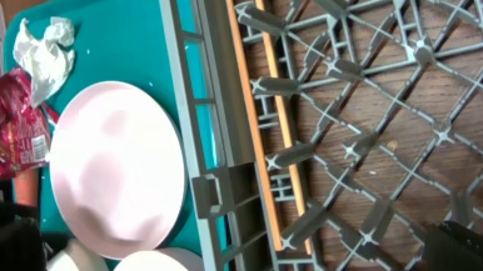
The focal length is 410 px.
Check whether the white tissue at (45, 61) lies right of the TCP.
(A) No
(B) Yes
A
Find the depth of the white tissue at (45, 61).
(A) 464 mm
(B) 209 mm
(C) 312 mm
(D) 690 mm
A
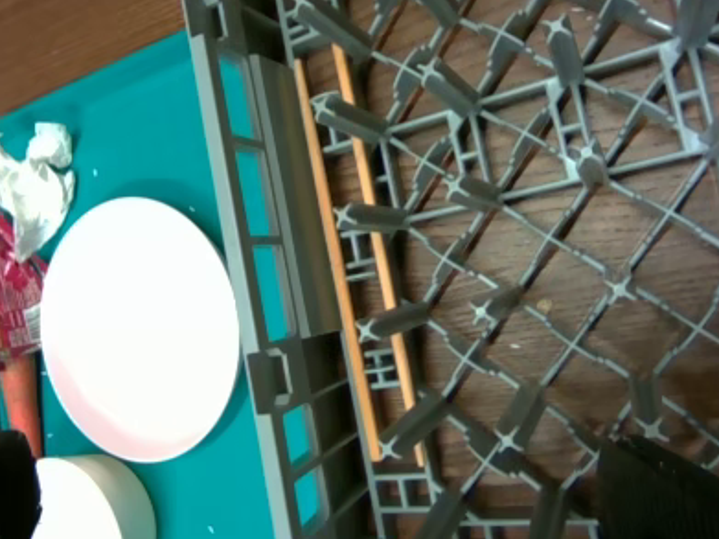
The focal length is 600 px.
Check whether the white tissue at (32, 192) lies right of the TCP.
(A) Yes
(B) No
B
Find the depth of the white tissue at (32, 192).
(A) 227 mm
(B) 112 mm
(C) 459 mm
C
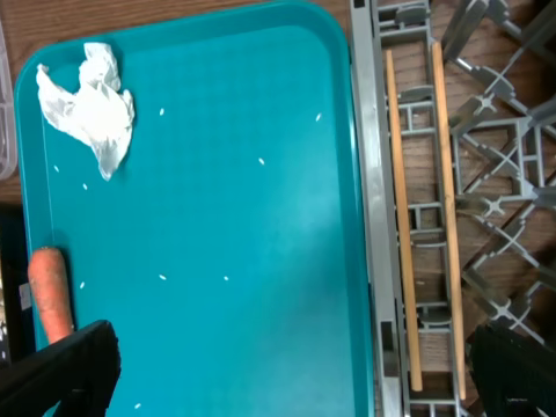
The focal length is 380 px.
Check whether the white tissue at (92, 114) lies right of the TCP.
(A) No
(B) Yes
A
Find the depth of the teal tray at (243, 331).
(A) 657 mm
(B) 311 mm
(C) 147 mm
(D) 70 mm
B
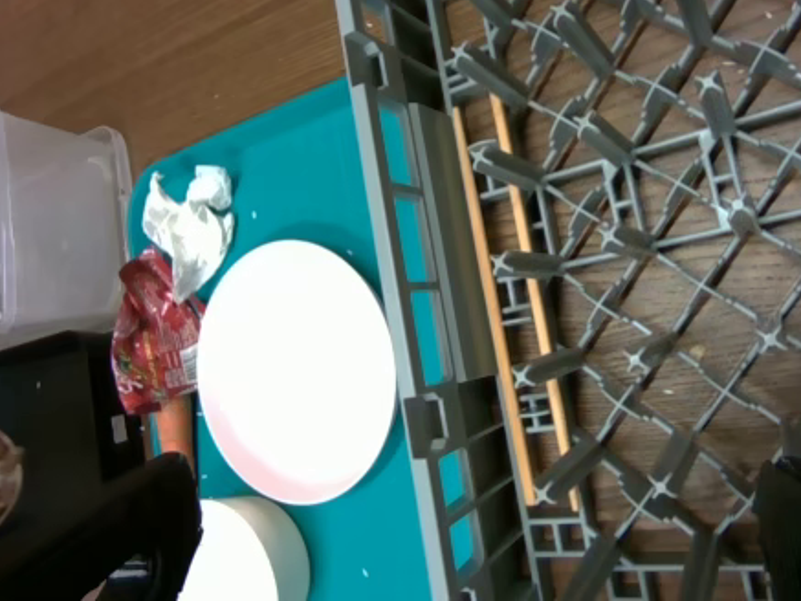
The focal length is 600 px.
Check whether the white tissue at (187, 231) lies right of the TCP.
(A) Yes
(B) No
B
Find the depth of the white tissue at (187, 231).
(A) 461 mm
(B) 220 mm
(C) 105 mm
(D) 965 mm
A
